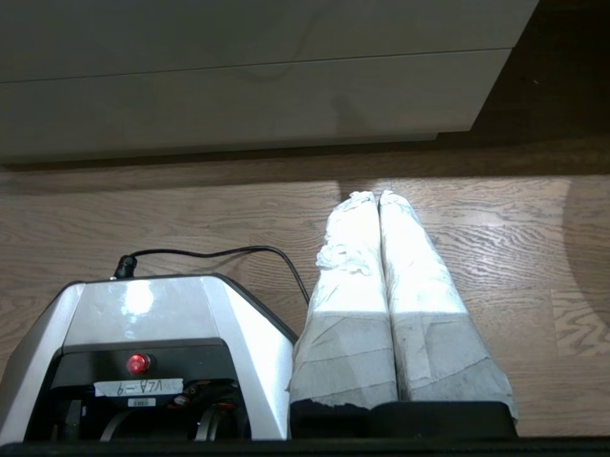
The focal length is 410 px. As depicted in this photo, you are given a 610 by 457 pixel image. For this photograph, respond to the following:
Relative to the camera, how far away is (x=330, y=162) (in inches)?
35.78

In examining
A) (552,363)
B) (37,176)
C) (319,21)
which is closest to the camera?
(319,21)

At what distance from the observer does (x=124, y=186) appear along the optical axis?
977 millimetres

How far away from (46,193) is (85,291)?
476mm

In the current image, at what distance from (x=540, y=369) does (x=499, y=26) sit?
0.62 m

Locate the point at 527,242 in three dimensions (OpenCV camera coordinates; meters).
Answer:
(0.452, 0.028, 0.797)

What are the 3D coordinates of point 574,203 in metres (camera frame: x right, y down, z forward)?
(0.553, -0.052, 0.797)

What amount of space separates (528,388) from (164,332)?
2.161ft

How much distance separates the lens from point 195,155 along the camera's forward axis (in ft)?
3.16

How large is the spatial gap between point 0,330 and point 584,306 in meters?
1.22

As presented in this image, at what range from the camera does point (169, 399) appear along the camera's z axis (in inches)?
23.97

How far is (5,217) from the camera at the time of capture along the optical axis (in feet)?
3.31

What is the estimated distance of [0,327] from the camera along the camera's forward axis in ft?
3.09

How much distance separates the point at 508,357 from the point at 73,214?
98.2 centimetres

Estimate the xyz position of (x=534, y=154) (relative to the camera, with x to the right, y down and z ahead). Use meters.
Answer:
(0.487, -0.158, 0.832)

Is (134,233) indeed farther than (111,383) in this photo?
Yes

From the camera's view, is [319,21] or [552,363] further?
[552,363]

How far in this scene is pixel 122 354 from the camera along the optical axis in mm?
624

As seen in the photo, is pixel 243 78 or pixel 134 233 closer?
pixel 243 78

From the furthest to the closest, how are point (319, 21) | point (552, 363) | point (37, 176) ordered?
1. point (37, 176)
2. point (552, 363)
3. point (319, 21)

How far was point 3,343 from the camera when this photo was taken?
36.74 inches

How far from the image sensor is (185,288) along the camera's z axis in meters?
0.63

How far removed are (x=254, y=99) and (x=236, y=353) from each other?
398 millimetres
